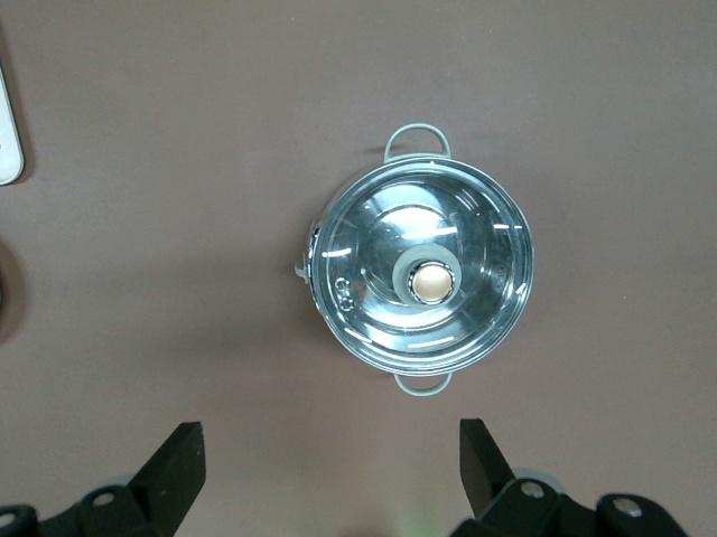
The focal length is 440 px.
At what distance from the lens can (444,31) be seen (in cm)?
54.6

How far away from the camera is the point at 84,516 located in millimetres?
98

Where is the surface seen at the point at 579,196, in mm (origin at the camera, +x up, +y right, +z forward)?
(101, 298, 588)

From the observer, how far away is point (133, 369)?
0.62m

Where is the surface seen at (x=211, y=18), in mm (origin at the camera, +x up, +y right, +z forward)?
(315, -187, 536)

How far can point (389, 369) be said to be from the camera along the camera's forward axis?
1.564 ft

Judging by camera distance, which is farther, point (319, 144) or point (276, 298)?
point (276, 298)

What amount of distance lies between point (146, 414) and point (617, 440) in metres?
0.71

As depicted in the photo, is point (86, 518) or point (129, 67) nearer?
point (86, 518)

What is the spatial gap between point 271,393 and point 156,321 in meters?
0.19

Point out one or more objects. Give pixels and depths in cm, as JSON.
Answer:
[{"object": "pot", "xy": [421, 281], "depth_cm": 41.8}]

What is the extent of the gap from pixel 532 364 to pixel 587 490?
236mm

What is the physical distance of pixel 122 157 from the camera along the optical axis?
1.851 ft

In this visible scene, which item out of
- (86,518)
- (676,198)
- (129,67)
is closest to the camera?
(86,518)

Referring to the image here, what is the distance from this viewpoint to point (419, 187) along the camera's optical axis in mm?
546

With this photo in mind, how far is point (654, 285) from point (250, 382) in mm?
596

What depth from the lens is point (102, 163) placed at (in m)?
0.56

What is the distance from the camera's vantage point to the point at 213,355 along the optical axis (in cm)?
61.7
